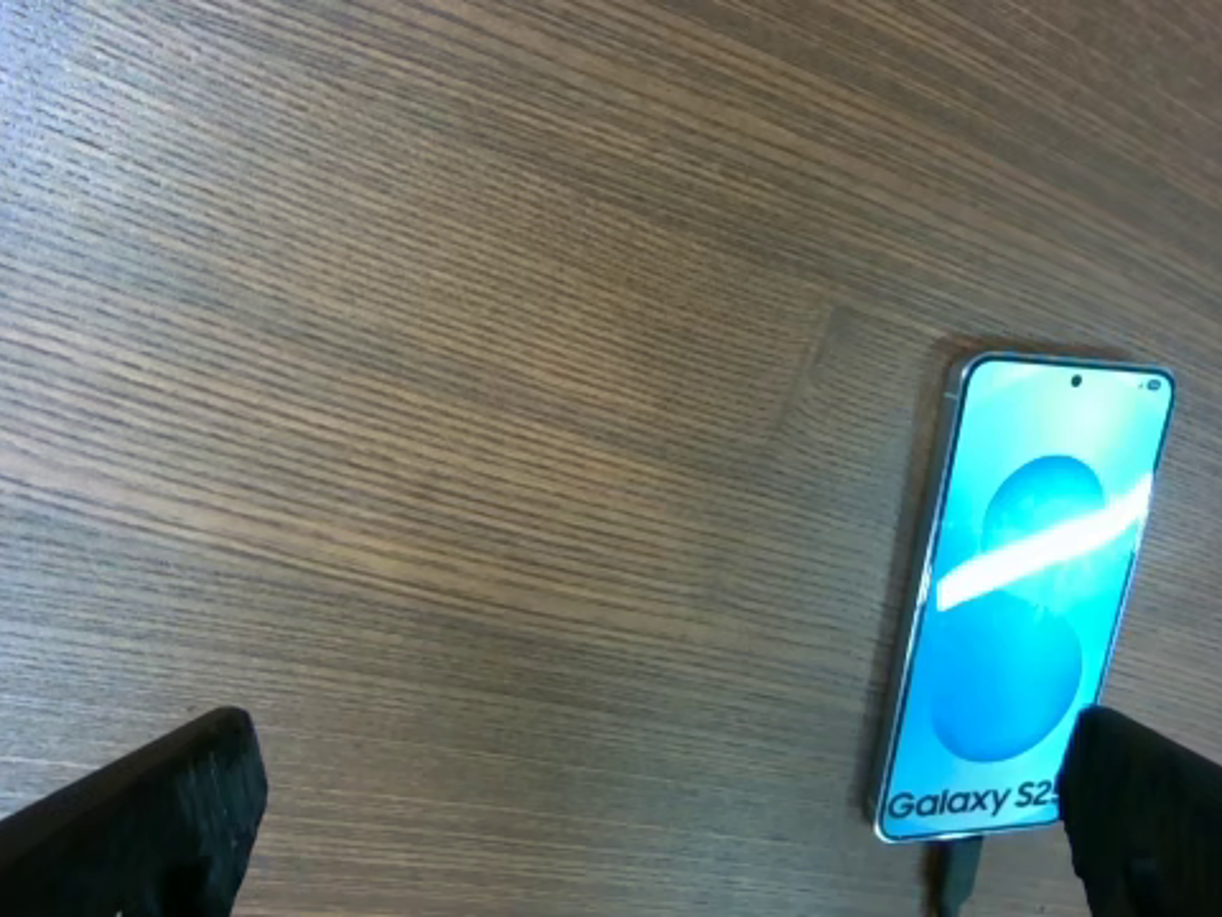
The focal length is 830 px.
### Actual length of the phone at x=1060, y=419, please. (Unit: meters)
Estimated 0.145 m.

